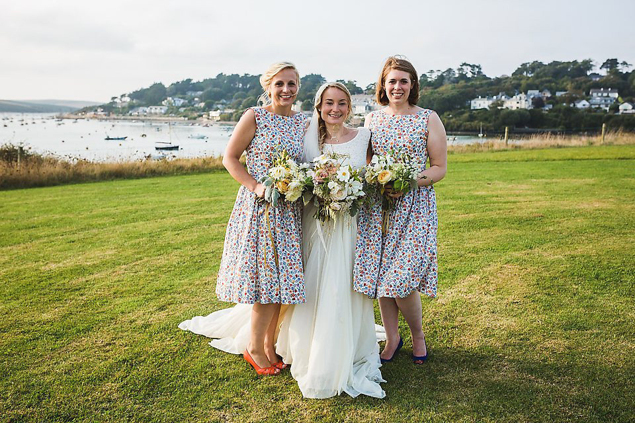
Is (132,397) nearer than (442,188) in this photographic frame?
Yes

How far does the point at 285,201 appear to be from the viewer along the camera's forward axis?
3.83 m

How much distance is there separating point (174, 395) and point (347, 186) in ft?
6.57

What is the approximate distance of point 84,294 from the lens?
5.70m

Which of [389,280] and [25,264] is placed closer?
[389,280]

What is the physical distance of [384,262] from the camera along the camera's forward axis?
153 inches

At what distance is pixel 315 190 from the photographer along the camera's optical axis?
11.5 ft

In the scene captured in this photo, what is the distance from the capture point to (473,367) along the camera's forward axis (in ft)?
13.0

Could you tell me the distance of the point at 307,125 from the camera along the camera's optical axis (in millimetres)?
4051

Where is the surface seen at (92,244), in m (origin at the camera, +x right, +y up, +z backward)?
(-3.63, -0.54, -7.88)

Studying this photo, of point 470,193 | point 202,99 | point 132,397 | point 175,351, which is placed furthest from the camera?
point 202,99

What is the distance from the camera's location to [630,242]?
24.0ft

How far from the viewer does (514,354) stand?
418 centimetres

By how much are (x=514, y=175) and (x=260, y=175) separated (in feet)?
41.0

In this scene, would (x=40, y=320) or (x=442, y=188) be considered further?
(x=442, y=188)

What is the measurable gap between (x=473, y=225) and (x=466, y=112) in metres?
38.1

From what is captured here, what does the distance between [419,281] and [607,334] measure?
78.5 inches

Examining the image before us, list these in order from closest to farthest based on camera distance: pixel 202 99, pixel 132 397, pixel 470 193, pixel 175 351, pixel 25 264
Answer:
pixel 132 397, pixel 175 351, pixel 25 264, pixel 470 193, pixel 202 99

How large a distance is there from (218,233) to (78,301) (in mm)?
3269

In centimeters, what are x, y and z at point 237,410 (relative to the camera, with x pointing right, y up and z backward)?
(-56, -139, -343)

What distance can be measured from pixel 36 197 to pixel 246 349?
10760 mm

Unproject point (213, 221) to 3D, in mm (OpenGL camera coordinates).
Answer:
(-2002, -198, -9453)

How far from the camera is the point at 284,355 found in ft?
13.6
